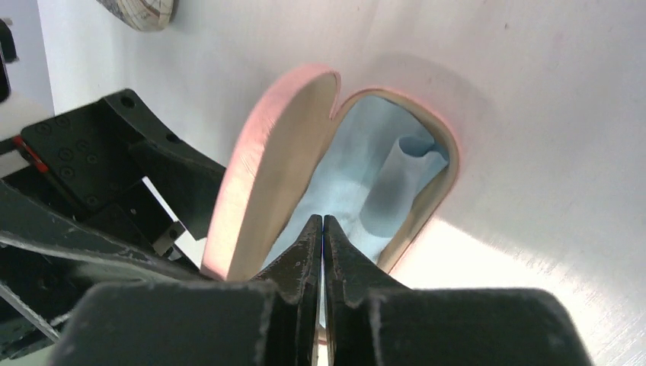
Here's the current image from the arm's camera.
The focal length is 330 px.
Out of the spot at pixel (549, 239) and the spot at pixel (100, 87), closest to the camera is the spot at pixel (549, 239).
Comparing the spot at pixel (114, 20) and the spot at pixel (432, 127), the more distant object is the spot at pixel (114, 20).
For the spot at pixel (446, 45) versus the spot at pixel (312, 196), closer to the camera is the spot at pixel (446, 45).
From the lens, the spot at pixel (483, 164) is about 13.4 centimeters away.
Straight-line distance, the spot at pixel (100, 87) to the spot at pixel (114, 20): 8.8 centimeters.
